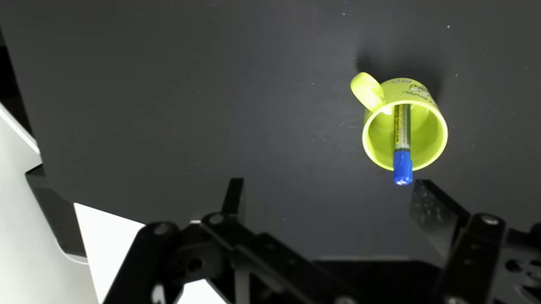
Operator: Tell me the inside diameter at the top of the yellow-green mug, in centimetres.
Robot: 8.0 cm
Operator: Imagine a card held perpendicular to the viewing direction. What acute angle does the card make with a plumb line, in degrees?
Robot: 57°
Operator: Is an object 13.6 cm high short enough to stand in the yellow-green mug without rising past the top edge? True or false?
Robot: false
